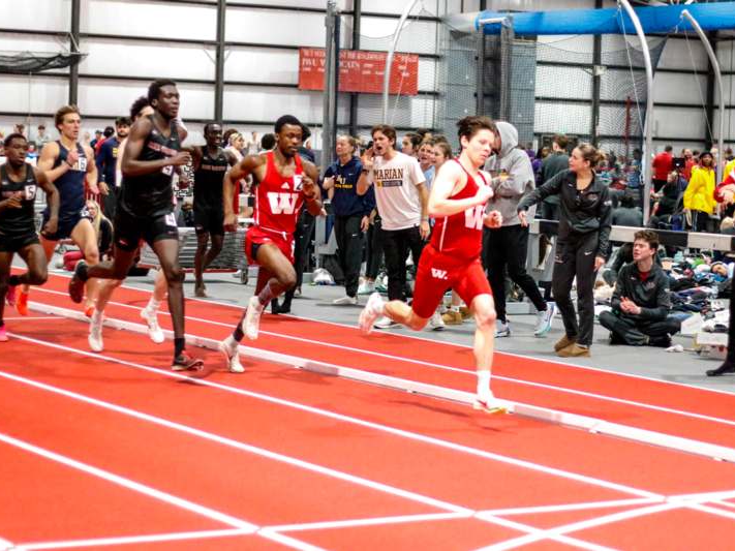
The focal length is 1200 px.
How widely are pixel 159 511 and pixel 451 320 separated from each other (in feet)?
27.4

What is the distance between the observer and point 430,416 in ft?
26.0

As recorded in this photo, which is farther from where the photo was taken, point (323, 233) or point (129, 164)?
point (323, 233)

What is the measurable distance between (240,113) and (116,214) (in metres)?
25.7

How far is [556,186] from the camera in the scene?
1120cm

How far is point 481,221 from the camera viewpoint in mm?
8155

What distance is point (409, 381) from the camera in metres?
8.97

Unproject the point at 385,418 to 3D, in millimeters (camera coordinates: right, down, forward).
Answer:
(114, 925, 7789)

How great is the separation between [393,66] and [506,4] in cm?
711

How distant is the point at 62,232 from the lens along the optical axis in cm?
1147

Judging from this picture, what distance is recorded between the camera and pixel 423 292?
27.3ft

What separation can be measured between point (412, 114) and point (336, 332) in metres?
23.0

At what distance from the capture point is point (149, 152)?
9.33m

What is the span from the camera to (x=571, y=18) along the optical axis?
2459cm

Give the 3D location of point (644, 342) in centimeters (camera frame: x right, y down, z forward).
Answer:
(280, 68, 1214)

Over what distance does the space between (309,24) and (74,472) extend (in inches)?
1202

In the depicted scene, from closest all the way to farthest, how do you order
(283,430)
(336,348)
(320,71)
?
(283,430) < (336,348) < (320,71)

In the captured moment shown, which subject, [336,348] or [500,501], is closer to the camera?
[500,501]

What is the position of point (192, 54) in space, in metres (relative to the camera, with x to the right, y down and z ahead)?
(-4.98, -6.31, 34.29)

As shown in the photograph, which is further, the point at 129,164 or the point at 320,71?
the point at 320,71

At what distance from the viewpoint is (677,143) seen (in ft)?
128

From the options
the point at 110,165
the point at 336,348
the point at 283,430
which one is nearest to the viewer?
the point at 283,430

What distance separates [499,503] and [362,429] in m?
1.81
